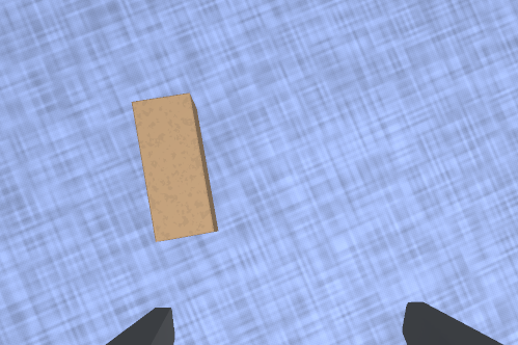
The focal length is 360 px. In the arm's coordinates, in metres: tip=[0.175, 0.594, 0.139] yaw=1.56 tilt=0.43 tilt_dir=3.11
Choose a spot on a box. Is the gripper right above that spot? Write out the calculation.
Box: at (174, 166)
Going straight down, the gripper lands at: (267, 264)
Gap right in the picture ~ -0.060 m
Gap up in the picture ~ 0.067 m
Picture right, in the arm's axes = (cos(yaw), sin(yaw)) = (cos(1.56), sin(1.56)) = (0.011, 1.000)
Picture up, in the arm's axes = (-sin(yaw), cos(yaw)) = (-1.000, 0.011)
Move = gap right * picture right + gap up * picture up = -0.060 * (0.011, 1.000) + 0.067 * (-1.000, 0.011) = (-0.068, -0.059) m
New position = tip + move = (0.175, 0.594) + (-0.068, -0.059) = (0.107, 0.535) m
Length of the move = sqrt((-0.068)**2 + (-0.059)**2) = 0.090 m
Lined up (within 0.02 m)? 0.090 >= 0.02, so no
